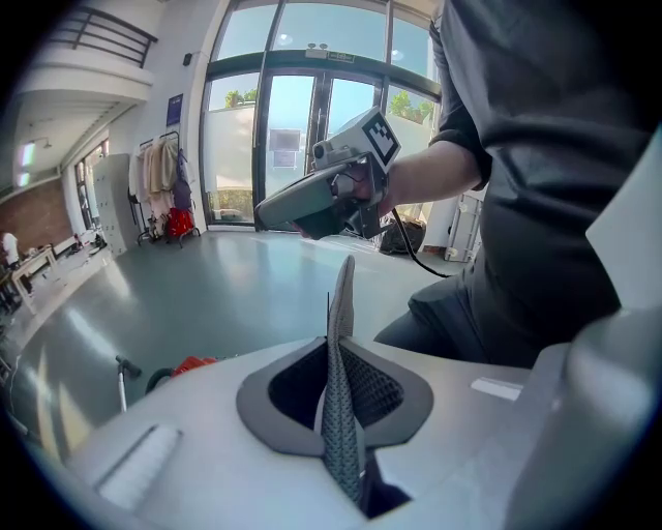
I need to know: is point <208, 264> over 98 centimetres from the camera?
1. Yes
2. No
1.

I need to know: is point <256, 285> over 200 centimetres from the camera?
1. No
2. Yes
1.

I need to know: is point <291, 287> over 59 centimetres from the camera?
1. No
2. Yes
2.

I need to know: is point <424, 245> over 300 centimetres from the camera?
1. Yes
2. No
2.

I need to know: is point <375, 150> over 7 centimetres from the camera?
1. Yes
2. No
1.

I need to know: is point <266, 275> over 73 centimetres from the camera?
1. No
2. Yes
2.

